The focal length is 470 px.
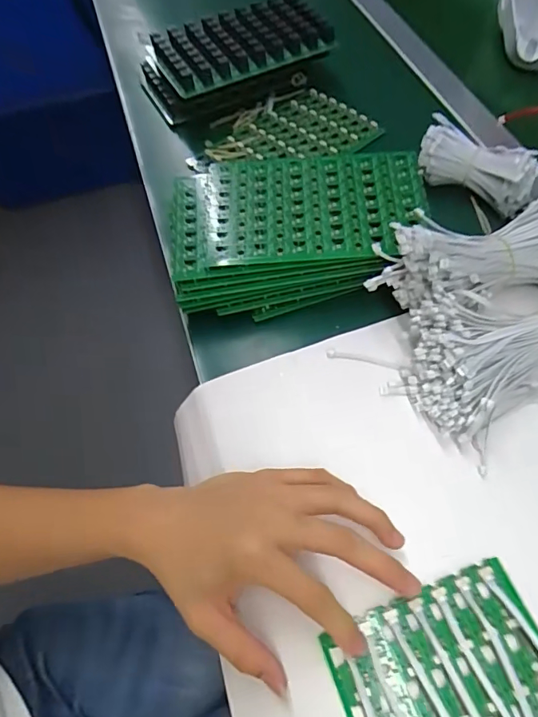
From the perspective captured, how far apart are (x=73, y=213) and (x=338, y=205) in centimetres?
148.7

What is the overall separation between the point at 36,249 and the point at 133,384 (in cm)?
58.5

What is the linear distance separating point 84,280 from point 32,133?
0.467 metres

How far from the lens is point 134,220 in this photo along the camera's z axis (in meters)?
1.621

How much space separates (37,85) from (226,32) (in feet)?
3.480

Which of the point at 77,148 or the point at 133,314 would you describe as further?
the point at 133,314

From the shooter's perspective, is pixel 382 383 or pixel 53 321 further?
pixel 53 321

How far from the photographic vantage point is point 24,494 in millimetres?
361

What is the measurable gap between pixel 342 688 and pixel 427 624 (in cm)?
6.1

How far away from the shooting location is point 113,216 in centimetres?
164.1

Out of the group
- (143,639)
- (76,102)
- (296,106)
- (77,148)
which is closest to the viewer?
(143,639)

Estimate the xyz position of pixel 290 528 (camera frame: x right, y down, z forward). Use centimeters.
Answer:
(1.3, 9.7, 25.6)

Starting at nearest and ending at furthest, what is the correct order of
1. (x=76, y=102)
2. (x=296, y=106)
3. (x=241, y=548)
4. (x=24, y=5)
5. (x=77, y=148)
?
(x=241, y=548), (x=296, y=106), (x=24, y=5), (x=76, y=102), (x=77, y=148)

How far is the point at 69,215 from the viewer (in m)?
1.684

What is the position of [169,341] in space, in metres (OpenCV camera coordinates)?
(-0.388, -0.058, 1.916)

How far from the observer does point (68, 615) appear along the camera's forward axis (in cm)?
43.9

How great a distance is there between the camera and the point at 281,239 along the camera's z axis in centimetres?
39.3

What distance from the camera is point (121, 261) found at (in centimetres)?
176.4

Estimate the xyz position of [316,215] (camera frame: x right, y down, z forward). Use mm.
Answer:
(41, -116, 398)

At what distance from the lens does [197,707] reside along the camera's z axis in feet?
1.200

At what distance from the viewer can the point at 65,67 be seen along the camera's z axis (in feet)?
4.411

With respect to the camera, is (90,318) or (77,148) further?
(90,318)

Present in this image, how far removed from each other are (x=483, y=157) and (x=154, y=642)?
520mm
